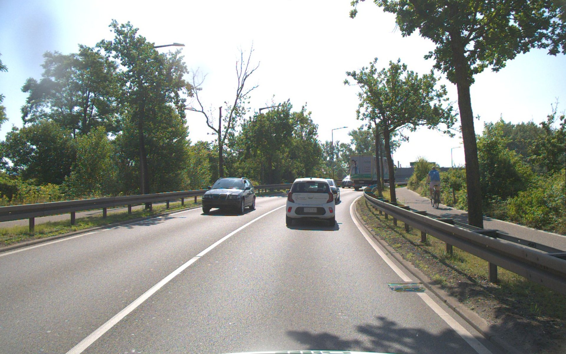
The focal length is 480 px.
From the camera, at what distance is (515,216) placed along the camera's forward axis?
14612 millimetres

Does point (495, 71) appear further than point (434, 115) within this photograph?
No

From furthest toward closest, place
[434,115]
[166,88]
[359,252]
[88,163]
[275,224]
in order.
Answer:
[88,163] → [166,88] → [434,115] → [275,224] → [359,252]

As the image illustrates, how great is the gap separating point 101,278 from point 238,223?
8621 mm

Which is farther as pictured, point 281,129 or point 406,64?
point 281,129

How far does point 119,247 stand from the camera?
32.8 feet

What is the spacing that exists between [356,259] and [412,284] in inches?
83.6

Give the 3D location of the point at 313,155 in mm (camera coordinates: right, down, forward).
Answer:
(3511, -2440, 65072)

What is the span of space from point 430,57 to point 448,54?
1.12ft

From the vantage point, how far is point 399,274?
7488 millimetres

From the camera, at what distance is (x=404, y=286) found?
6.71 metres

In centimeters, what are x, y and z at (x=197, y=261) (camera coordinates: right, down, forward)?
(-159, 147, 839)

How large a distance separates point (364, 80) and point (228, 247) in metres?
10.6

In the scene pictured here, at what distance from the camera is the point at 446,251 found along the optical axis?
847 cm

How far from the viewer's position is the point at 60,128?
115ft

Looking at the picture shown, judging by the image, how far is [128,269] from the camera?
7.78 m

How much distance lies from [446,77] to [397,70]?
751 centimetres

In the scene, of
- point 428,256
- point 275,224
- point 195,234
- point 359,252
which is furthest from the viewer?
point 275,224

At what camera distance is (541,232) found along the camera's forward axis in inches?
454

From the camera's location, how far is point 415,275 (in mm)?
7336

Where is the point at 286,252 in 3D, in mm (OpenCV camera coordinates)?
(-21, 1507, 9644)

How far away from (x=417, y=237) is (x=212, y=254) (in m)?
4.75

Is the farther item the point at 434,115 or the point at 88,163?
the point at 88,163
